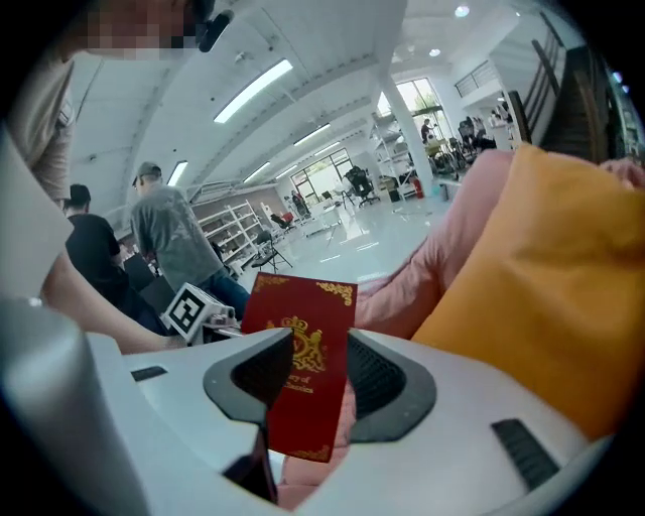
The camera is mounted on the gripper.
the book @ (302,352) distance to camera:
0.202 m
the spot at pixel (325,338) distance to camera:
0.209 m
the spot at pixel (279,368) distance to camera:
0.082 m
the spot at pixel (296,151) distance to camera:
4.366 m
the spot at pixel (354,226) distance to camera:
3.089 m
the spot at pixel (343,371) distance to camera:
0.185 m
